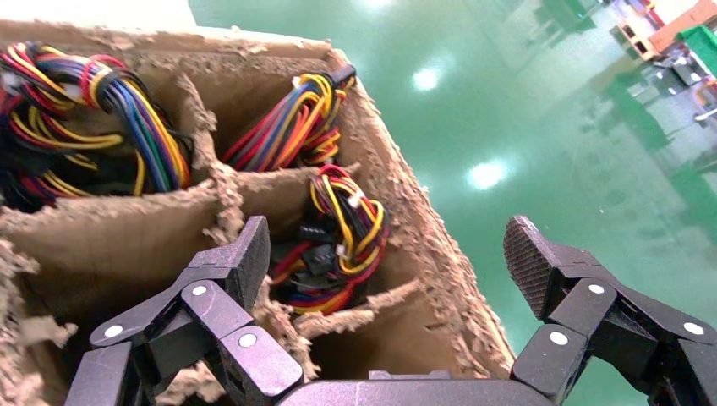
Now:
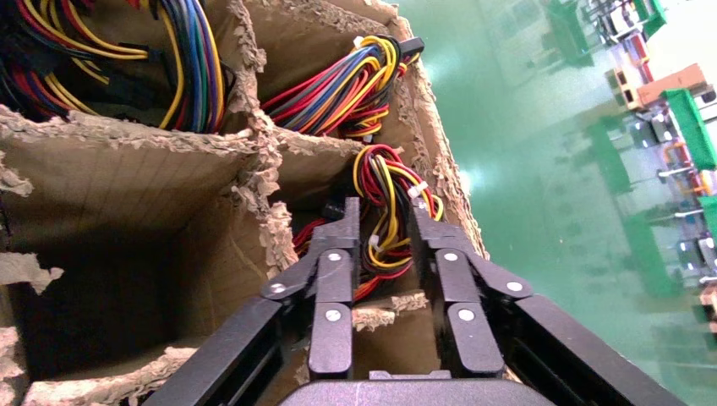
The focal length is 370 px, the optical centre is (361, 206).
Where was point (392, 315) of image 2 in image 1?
[370, 313]
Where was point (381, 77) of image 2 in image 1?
[322, 107]
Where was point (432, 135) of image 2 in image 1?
[382, 146]
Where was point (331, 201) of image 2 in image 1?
[304, 223]
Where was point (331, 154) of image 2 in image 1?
[290, 184]
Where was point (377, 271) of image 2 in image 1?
[347, 278]
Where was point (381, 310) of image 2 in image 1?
[358, 311]
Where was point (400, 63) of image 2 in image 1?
[337, 90]
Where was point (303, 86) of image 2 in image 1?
[256, 131]
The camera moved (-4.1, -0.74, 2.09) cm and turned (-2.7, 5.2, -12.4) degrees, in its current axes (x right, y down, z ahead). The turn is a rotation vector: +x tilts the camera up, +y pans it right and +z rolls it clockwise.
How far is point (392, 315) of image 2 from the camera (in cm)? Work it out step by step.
Match in image 1: (370, 313)
Lens distortion: small
With the camera's turn undone = (370, 313) rotated by (2.7, -5.2, 12.4) degrees = (316, 291)
Parallax in x = 316 − 392 = -76 px
Pixels from centre = 316 − 361 = -45 px
Depth = (focal length × move right − pixels from centre × move ahead) ÷ parallax = (370 × (-4.1) − (-45) × 2.09) ÷ (-76) = (-1517 − (-94.05)) ÷ (-76) = -1422.95 ÷ (-76) = 18.7 cm
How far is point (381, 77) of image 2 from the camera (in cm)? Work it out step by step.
Match in image 1: (322, 107)
Lens distortion: small
With the camera's turn undone = (322, 107) rotated by (2.7, -5.2, 12.4) degrees = (312, 77)
Parallax in x = 312 − 381 = -69 px
Pixels from centre = 312 − 361 = -49 px
Depth = (focal length × move right − pixels from centre × move ahead) ÷ parallax = (370 × (-4.1) − (-49) × 2.09) ÷ (-69) = (-1517 − (-102.41)) ÷ (-69) = -1414.59 ÷ (-69) = 20.5 cm
